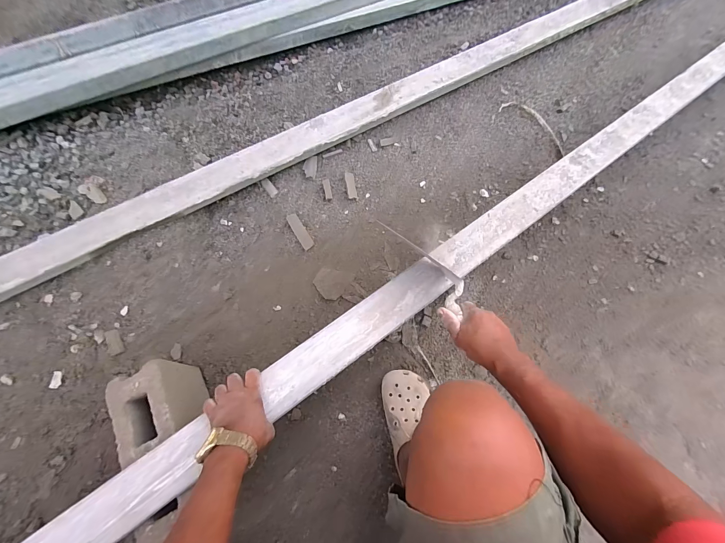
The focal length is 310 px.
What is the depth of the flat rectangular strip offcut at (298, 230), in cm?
82.7
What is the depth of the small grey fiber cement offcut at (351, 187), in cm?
88.4
